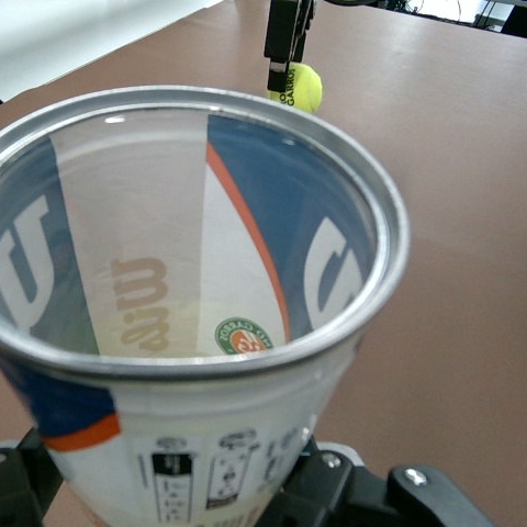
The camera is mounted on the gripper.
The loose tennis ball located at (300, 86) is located 44.3 cm from the end effector's fingertips.
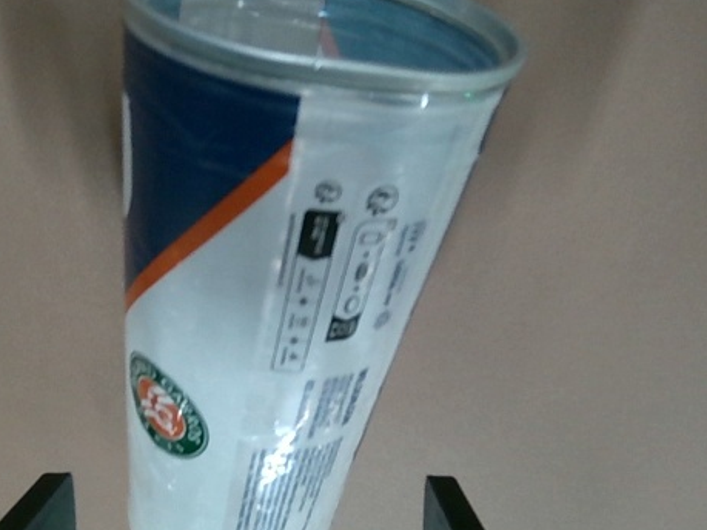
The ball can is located 8.3 cm from the end effector's fingertips.
